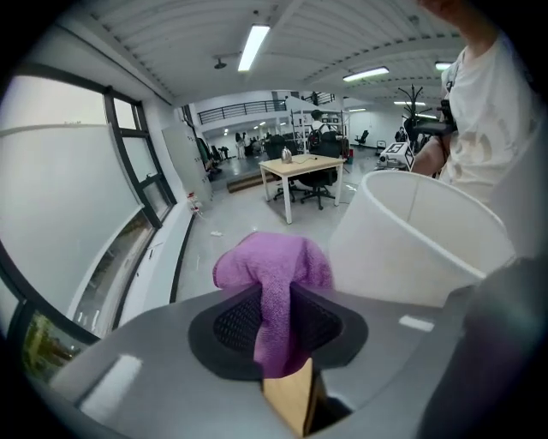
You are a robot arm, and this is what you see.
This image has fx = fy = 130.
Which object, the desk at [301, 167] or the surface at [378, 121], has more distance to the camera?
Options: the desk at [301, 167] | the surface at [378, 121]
the surface at [378, 121]

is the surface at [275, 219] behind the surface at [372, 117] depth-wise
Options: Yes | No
No

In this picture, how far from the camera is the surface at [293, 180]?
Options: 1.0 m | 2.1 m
2.1 m

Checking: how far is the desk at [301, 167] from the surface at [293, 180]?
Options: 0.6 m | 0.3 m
0.6 m

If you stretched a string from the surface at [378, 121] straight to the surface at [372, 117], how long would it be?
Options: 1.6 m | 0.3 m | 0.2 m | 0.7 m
0.3 m

